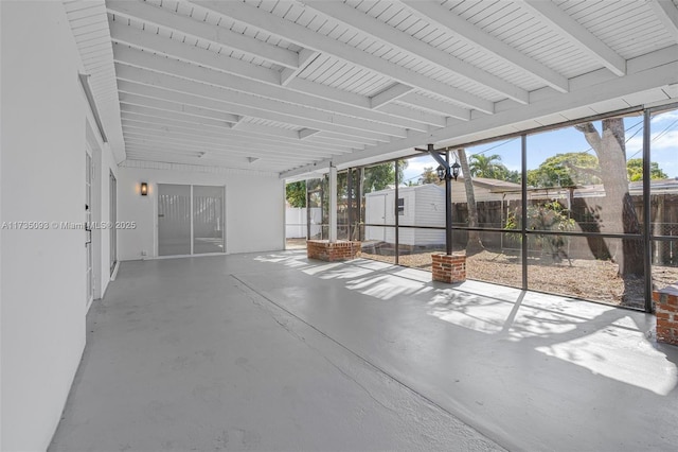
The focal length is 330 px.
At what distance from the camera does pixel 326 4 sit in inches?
96.8

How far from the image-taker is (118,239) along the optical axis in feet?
28.7

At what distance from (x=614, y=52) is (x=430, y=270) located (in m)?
5.06

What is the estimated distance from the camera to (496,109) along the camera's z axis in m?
4.84

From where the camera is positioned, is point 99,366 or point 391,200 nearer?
point 99,366

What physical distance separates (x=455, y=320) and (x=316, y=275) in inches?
135

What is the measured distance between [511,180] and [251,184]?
24.9 ft

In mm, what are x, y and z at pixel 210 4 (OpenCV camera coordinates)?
(-924, -1585, 2398)

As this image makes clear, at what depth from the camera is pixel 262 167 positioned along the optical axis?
10.1 m

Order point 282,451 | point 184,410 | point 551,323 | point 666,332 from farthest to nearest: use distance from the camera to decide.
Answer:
point 551,323
point 666,332
point 184,410
point 282,451

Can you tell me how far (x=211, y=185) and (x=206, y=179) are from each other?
0.71 feet

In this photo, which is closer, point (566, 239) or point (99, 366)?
point (99, 366)

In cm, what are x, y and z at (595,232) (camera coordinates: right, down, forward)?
(372, 10, 484)

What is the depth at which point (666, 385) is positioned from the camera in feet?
7.92

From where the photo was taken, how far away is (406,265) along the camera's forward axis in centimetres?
809

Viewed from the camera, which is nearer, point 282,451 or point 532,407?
point 282,451

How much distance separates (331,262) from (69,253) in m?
6.54

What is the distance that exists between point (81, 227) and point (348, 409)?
2.59m

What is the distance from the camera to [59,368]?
6.69ft

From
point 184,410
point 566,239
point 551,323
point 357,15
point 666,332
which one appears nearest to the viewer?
point 184,410

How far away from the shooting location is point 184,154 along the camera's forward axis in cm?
813

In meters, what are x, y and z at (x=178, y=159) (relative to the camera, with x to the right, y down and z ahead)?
(-4.23, -1.74, 8.80)

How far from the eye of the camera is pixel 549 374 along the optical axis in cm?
259
